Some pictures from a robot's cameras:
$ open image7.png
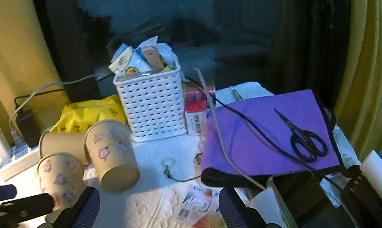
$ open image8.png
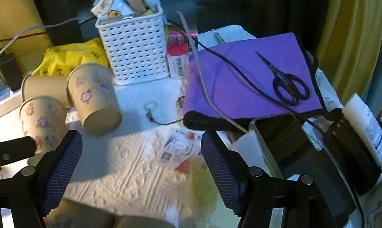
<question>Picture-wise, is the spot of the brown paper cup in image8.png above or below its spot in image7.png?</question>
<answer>above</answer>
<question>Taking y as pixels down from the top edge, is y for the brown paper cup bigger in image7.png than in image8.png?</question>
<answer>yes</answer>
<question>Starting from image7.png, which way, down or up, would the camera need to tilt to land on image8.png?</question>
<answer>down</answer>
